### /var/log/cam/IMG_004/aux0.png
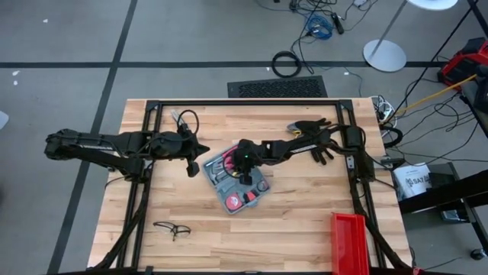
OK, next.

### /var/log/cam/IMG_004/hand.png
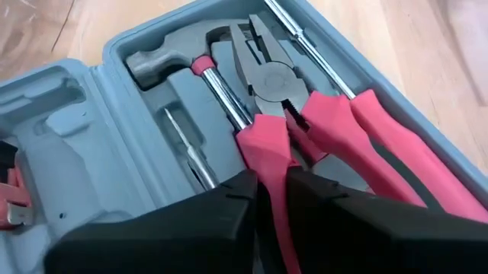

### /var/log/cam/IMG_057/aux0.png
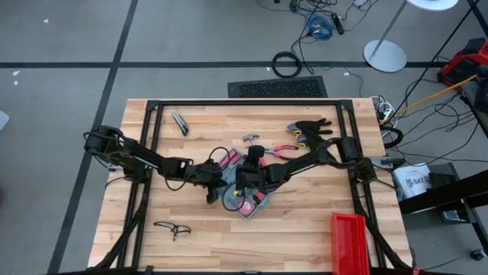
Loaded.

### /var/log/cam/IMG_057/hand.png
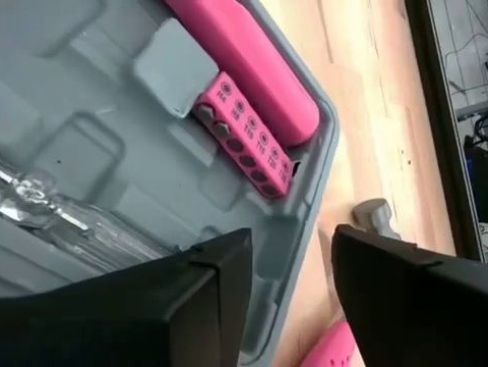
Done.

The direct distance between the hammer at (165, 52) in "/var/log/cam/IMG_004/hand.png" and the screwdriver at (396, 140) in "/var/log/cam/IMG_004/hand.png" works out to 4.7 inches.
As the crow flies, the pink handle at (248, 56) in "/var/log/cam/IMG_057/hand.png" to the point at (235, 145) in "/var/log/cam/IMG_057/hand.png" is 1.3 inches.
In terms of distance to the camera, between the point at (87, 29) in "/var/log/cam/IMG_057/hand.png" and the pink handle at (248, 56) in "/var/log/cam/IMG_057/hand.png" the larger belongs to the pink handle at (248, 56) in "/var/log/cam/IMG_057/hand.png".
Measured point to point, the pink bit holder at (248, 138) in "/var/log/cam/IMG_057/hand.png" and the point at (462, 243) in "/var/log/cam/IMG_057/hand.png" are 11.7 inches apart.
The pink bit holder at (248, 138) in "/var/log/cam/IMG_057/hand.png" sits 4.9 inches from the camera.
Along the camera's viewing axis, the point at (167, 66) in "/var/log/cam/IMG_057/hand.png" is 4.4 inches out.
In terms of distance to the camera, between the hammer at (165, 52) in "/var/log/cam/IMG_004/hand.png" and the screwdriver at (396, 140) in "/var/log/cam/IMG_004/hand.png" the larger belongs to the hammer.
